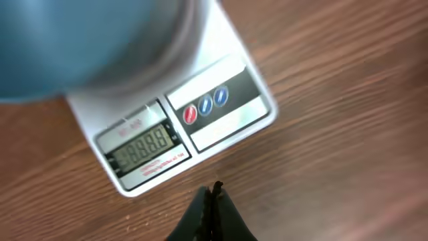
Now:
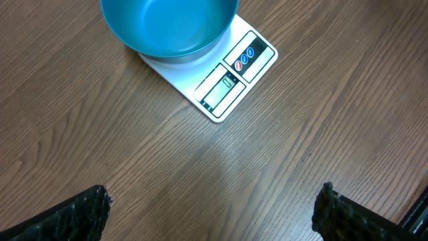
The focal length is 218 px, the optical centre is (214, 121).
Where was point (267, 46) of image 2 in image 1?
[260, 94]
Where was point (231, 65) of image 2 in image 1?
[176, 110]
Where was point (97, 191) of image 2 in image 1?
on the gripper
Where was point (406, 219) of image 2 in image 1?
out of view
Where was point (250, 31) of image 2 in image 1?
[234, 54]
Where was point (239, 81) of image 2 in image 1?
[181, 143]
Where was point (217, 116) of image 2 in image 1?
[127, 188]
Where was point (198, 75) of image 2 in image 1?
[116, 109]
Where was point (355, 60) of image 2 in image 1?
out of view
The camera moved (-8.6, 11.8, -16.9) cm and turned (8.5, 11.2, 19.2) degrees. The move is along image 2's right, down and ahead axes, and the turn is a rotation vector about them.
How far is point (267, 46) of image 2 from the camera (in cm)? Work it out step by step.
Same point in image 1: (260, 94)
Lens distortion: small
With the camera's turn undone = (260, 94) rotated by (-8.5, -11.2, -19.2) degrees = (211, 120)
Shift in y = 120 - 46 = 74 px
Pixels from centre = 120 - 121 = -1 px
Depth = (focal length * move down - pixels from centre * move ahead) / shift = (218 * 11.8 - (-1) * (-16.9)) / 74 = (2572.4 - 16.9) / 74 = 2555.5 / 74 = 34.5 cm
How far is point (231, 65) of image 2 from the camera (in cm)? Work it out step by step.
Same point in image 1: (176, 110)
Lens distortion: small
With the camera's turn undone = (176, 110) rotated by (-8.5, -11.2, -19.2) degrees = (134, 164)
Shift in y = 164 - 65 = 99 px
Pixels from centre = 164 - 121 = 43 px
Depth = (focal length * move down - pixels from centre * move ahead) / shift = (218 * 11.8 - 43 * (-16.9)) / 99 = (2572.4 - (-726.7)) / 99 = 3299.1 / 99 = 33.3 cm
